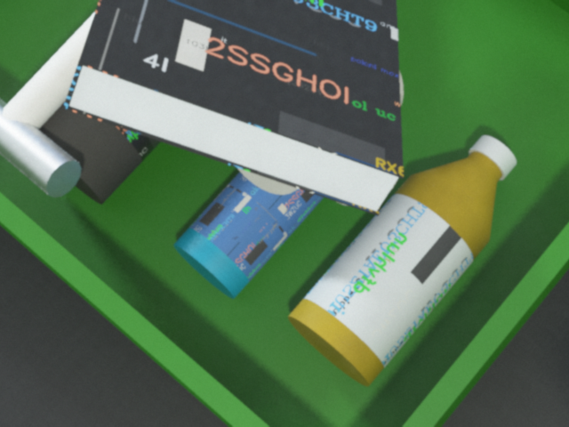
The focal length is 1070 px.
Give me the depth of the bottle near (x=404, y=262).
66.5 centimetres
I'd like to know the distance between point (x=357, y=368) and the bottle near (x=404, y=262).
7.2 centimetres
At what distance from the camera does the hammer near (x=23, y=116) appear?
66.9 centimetres
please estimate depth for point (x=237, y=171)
76.5 centimetres
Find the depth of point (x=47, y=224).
76.3 centimetres
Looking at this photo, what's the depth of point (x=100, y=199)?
72.1 centimetres
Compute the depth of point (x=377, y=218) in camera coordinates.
69.2 centimetres
